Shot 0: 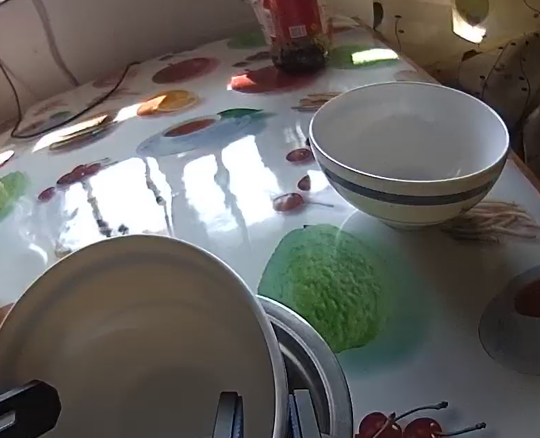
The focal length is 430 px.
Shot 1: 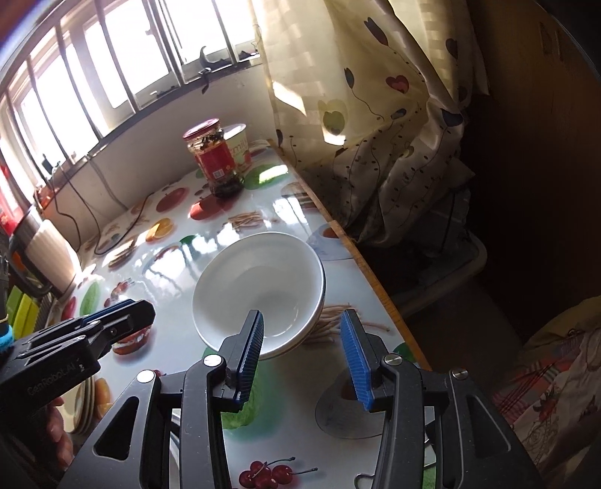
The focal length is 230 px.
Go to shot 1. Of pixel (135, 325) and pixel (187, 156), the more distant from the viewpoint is pixel (187, 156).
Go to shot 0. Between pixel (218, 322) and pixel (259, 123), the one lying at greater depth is pixel (259, 123).
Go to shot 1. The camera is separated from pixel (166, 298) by 27 centimetres.
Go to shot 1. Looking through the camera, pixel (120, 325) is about 11 centimetres away.
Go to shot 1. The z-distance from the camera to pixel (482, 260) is 53 centimetres.
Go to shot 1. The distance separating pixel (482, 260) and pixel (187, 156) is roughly 89 centimetres.
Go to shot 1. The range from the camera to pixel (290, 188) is 35 centimetres.
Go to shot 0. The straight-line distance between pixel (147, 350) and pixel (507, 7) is 55 centimetres.
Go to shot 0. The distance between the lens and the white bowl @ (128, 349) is 15 centimetres.
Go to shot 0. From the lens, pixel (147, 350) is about 15 centimetres away.
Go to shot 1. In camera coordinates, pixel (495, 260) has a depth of 60 centimetres.
